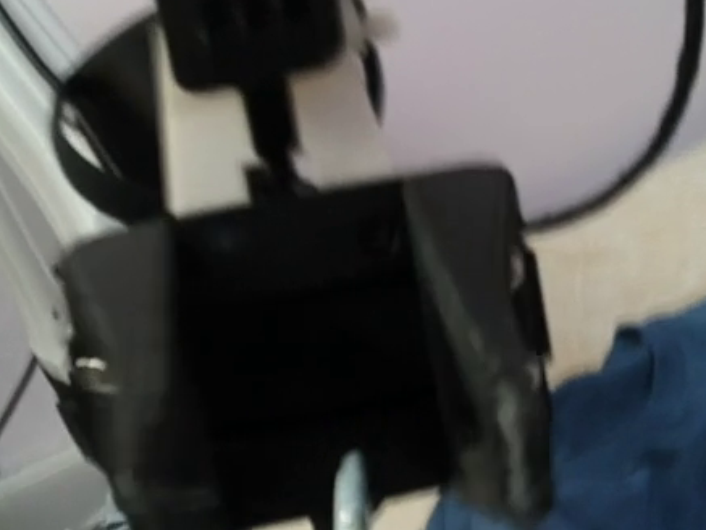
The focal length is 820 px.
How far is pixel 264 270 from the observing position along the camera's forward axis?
160mm

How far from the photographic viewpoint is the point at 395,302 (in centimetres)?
16.3

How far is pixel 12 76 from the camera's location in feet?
1.020

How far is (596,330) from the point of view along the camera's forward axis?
0.549 meters

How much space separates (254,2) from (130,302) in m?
0.069

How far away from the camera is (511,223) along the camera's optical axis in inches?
5.50

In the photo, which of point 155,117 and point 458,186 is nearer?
point 458,186

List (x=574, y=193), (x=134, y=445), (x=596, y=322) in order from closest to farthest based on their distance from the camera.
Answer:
(x=134, y=445) → (x=596, y=322) → (x=574, y=193)

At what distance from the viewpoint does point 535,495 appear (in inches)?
3.80

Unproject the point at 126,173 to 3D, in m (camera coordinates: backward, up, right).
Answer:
(-0.250, 0.028, -0.070)

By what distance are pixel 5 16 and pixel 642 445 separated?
0.369 m

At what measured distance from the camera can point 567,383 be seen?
0.470 metres

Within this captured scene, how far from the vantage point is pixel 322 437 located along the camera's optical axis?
166 mm

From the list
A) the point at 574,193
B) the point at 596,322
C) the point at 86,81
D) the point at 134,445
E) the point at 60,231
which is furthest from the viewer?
the point at 574,193

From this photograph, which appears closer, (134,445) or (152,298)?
(134,445)

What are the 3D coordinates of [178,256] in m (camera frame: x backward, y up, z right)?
(-0.156, 0.002, -0.033)

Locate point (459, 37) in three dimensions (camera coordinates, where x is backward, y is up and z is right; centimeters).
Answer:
(-72.1, 20.4, 9.6)

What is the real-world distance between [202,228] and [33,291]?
34.0 cm

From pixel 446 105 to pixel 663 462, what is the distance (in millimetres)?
435

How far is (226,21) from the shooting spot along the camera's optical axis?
163 mm

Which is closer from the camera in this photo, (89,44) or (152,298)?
(152,298)

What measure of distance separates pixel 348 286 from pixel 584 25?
2.142 ft
